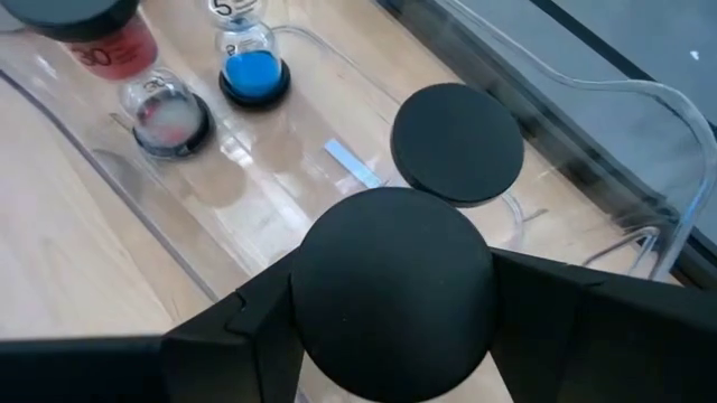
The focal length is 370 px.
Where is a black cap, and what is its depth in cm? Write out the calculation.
Position in the image: (456, 139)
Endpoints: (397, 117), (519, 171)
Span in pixels = sqrt((519 - 397)**2 + (171 - 117)**2) = 133 px
Physical span ~ 4.6 cm
Distance = focal length * physical span / span in pixels = 370 * 4.6 / 133 = 12.8 cm
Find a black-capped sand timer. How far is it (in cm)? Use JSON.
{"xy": [254, 76], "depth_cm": 22.6}
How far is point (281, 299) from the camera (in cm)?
7.3
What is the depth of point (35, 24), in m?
0.13
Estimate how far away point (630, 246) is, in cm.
22.6
